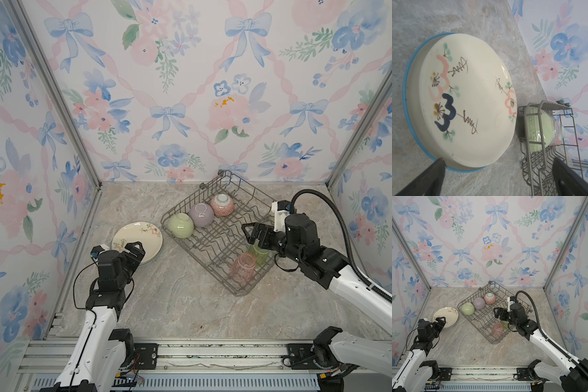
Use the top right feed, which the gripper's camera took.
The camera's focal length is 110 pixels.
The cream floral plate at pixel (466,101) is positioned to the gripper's left.
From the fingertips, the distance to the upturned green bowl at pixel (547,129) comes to 20.6 cm.
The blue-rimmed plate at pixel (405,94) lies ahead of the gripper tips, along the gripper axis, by 3.9 cm.
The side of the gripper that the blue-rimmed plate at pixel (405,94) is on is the left.
